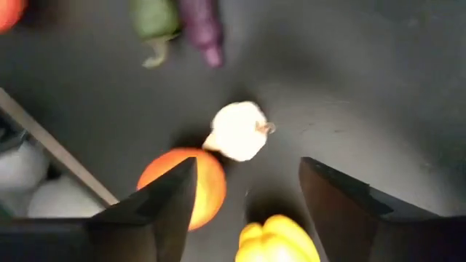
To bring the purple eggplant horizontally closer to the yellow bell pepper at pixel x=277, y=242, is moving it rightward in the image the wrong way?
no
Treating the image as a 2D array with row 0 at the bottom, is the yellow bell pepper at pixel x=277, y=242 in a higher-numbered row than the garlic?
no
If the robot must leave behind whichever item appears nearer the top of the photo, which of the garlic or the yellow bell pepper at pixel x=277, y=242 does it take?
the yellow bell pepper
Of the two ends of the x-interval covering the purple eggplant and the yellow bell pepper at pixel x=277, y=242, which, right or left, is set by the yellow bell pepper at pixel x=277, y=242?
right
